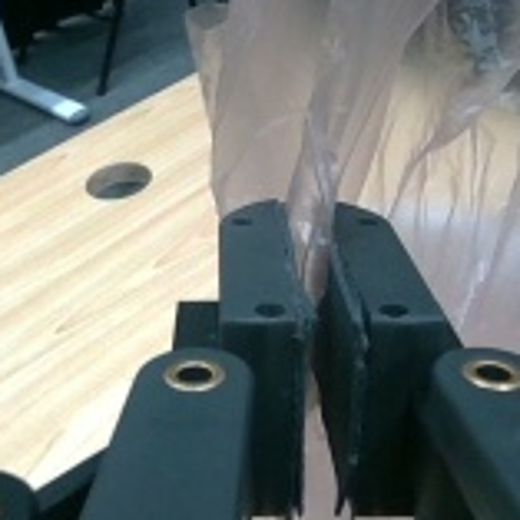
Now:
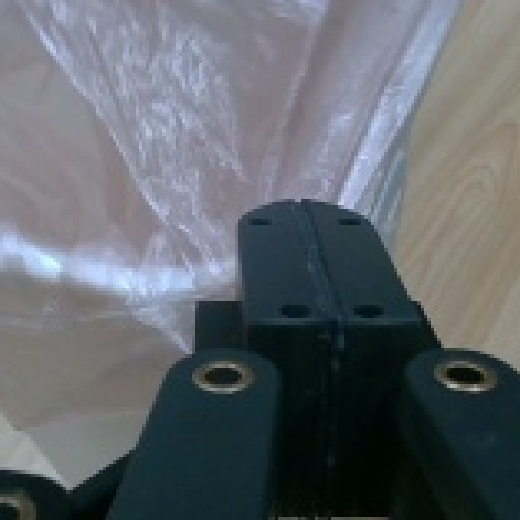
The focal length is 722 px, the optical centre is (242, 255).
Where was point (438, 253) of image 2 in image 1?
out of view
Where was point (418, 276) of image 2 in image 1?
out of view
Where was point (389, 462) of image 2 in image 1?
on the gripper
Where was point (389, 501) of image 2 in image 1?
on the gripper
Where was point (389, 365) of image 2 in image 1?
on the gripper
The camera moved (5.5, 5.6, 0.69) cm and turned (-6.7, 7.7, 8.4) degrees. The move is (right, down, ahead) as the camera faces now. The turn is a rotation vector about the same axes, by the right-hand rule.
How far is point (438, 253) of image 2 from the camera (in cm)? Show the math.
In image 1: out of view, so can't triangulate
Depth ≈ 31.8 cm
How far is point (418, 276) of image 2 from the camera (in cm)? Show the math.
In image 1: out of view, so can't triangulate
Depth ≈ 31.0 cm
